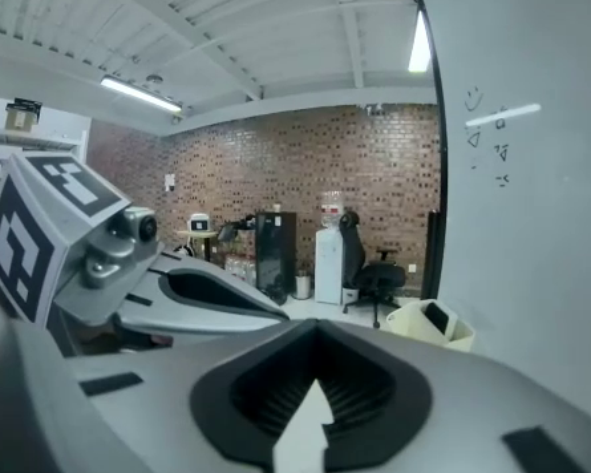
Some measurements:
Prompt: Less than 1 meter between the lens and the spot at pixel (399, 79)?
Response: no

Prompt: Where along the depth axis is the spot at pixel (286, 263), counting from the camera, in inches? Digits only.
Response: 97.2

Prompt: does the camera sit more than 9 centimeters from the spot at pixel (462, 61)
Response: yes

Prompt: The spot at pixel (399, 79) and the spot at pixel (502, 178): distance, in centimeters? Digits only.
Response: 285.3

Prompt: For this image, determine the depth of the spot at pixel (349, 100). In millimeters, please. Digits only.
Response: 2190

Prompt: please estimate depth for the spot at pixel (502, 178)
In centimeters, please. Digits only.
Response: 16.3

